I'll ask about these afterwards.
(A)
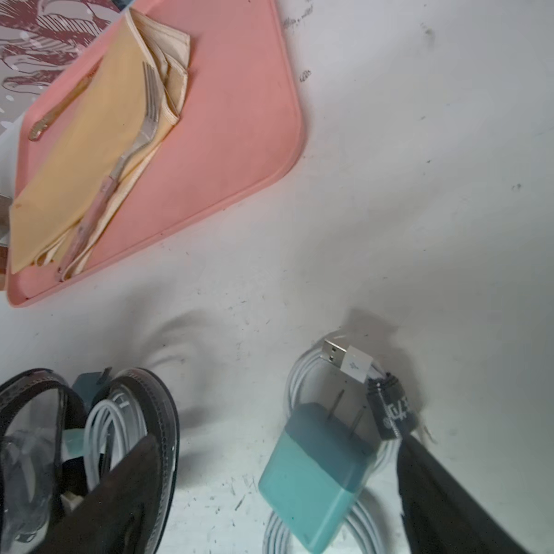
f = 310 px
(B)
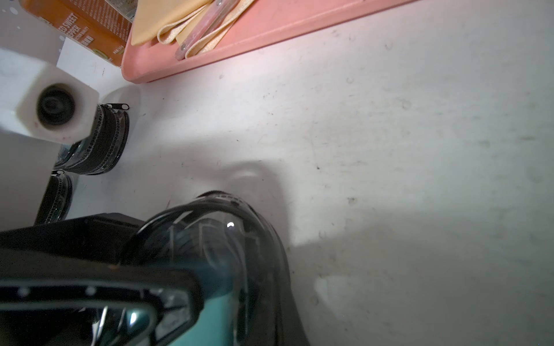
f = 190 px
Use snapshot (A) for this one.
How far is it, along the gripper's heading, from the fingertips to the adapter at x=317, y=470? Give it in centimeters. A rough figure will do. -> approximately 3 centimeters
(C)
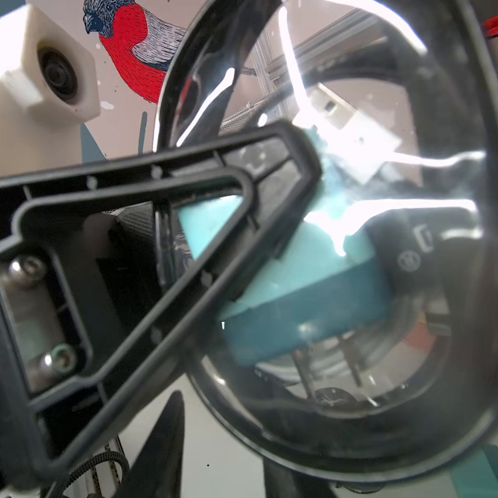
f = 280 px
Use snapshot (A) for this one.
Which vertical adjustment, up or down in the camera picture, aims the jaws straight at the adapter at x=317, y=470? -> down
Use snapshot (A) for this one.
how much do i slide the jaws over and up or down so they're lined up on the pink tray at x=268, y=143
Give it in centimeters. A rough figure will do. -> left by 1 centimeter, up by 7 centimeters
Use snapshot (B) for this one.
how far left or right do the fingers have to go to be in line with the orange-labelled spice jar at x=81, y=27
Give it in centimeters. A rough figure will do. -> left by 20 centimeters
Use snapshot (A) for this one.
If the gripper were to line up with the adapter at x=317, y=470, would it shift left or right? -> right
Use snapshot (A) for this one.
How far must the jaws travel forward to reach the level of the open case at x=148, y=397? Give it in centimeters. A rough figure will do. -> approximately 6 centimeters
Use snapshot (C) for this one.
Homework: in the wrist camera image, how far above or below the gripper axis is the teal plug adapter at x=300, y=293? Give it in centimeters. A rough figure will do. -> up by 5 centimeters
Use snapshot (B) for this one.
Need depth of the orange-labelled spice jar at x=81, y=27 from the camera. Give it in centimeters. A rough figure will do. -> approximately 20 centimeters
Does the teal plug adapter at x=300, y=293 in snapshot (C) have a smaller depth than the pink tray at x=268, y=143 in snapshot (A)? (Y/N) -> Y
